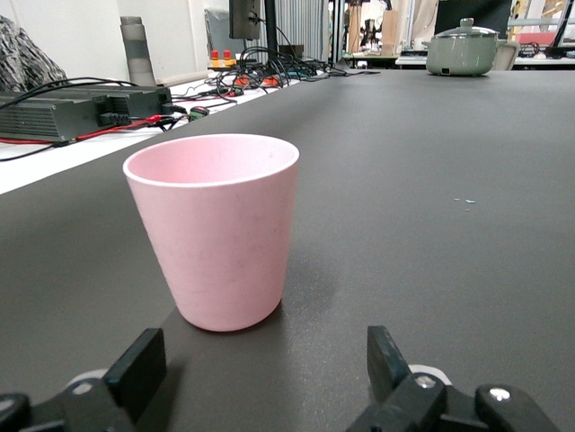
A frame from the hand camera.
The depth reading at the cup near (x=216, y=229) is 13.6 centimeters.
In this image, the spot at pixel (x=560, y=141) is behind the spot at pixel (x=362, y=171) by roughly 9.0 centimeters.
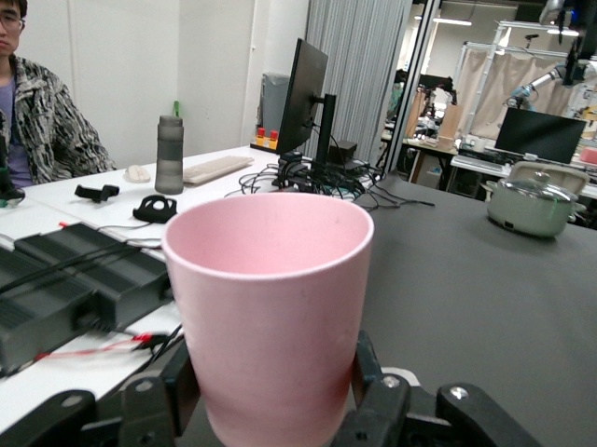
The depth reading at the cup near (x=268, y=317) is 9.4 centimeters.
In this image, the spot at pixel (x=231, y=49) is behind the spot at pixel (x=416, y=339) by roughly 179.5 centimeters.
